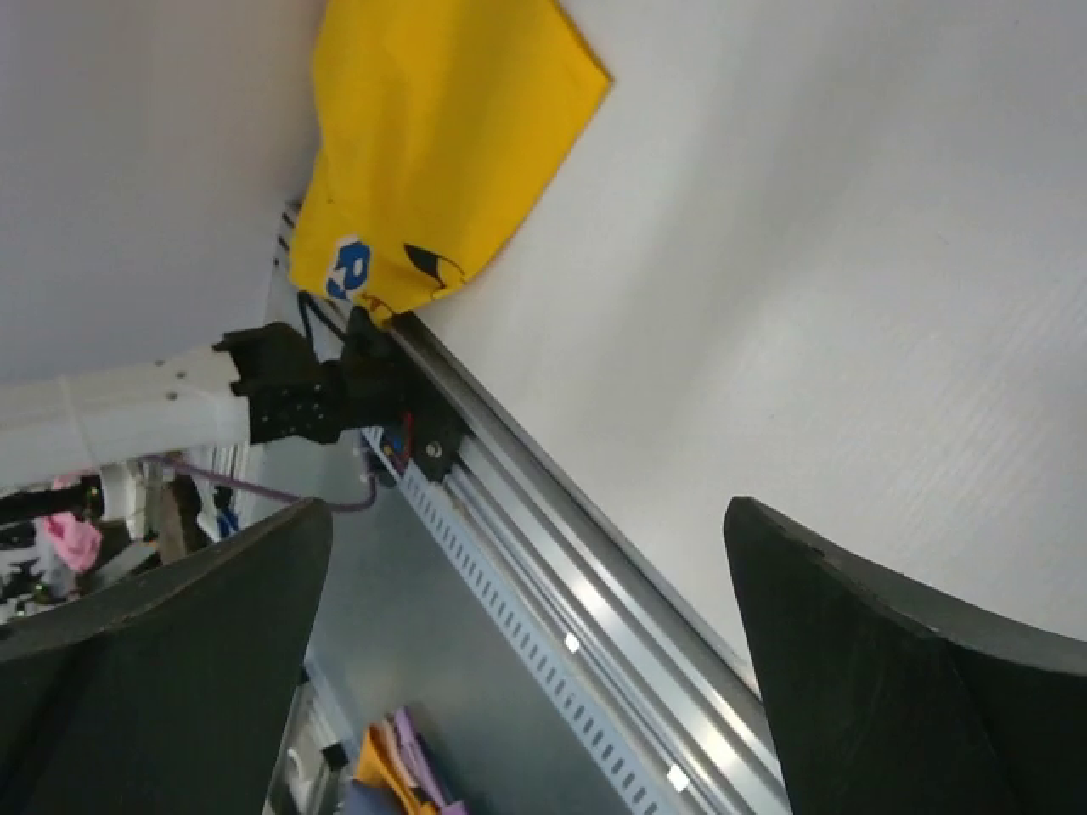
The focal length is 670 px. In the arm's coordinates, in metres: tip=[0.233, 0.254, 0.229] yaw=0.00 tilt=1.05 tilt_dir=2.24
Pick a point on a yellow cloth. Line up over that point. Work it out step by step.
Yellow cloth: pixel (454, 102)
Spot straight below the gripper: (888, 419)
Error right in the image ≈ -0.327 m
Error up in the image ≈ 0.211 m
Image right, in the arm's axes = (cos(yaw), sin(yaw)) = (cos(0.00), sin(0.00)) = (1.000, 0.000)
Image up, in the arm's axes = (-sin(yaw), cos(yaw)) = (0.000, 1.000)
Move = error right × image right + error up × image up = -0.327 × (1.000, 0.000) + 0.211 × (0.000, 1.000) = (-0.327, 0.211) m
Target = tip + move = (0.233, 0.254) + (-0.327, 0.211) = (-0.094, 0.465) m
Length of the move = √((-0.327)² + 0.211²) = 0.389 m
Lined up before moving (within 0.02 m)? 0.389 ≥ 0.02, so no
